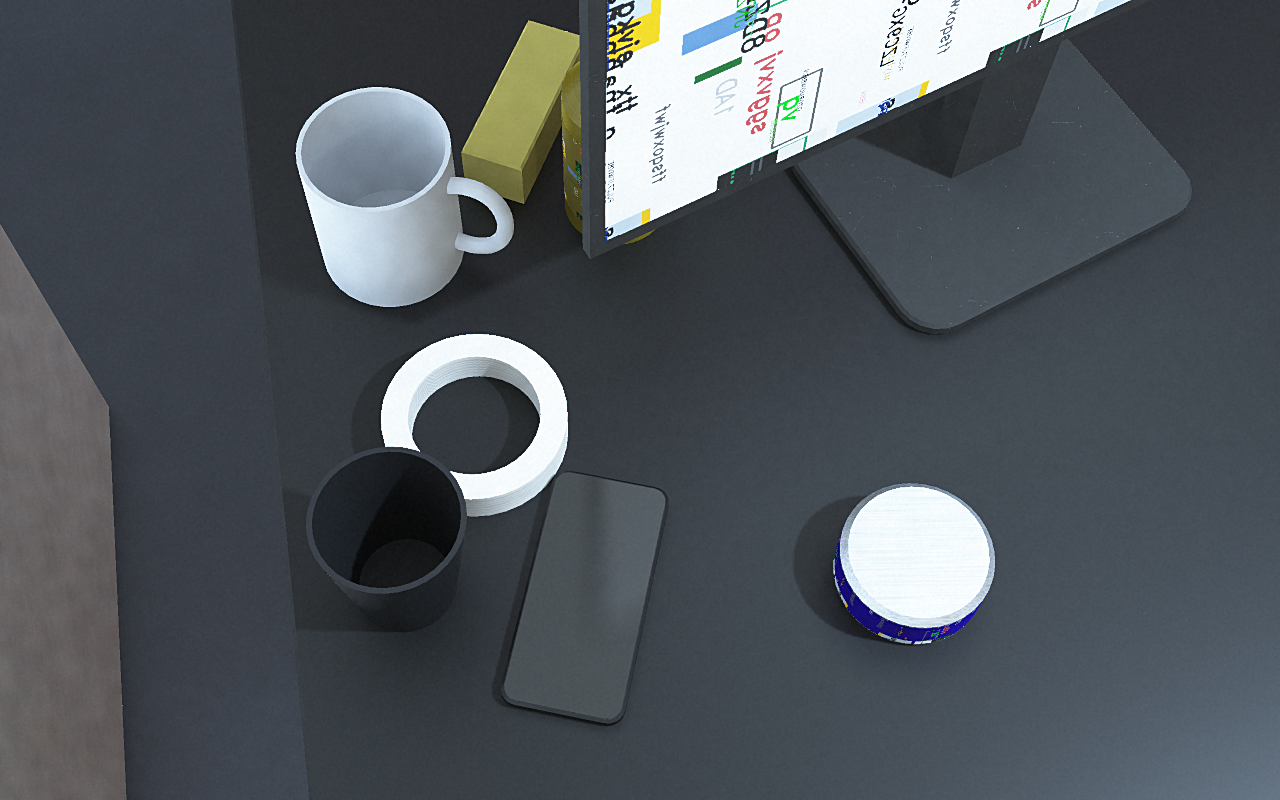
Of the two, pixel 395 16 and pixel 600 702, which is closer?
pixel 600 702

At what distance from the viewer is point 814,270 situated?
3.219 ft

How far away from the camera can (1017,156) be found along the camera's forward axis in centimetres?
101.4

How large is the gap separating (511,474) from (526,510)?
1.09 inches

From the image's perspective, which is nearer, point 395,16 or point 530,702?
point 530,702

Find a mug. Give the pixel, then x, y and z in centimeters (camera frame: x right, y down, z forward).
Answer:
(386, 169), at (-15.7, -14.3, 97.8)

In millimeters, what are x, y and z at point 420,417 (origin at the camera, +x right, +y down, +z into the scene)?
(-129, 10, 927)

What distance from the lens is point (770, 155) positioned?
839mm

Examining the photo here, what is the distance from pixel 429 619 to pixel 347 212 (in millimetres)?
229

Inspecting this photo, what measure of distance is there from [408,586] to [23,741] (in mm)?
602

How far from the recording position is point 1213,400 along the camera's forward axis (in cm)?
94.5

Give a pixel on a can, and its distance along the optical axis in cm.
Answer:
(913, 563), 85.3 cm

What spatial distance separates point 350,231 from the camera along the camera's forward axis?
0.892 m

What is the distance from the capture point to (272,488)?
1667 mm

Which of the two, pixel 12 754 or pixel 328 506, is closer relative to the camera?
pixel 328 506

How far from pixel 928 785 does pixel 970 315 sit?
28.8cm

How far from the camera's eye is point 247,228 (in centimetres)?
182.0

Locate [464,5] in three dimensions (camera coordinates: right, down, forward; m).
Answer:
(-0.120, -0.269, 1.074)

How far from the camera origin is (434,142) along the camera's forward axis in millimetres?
932
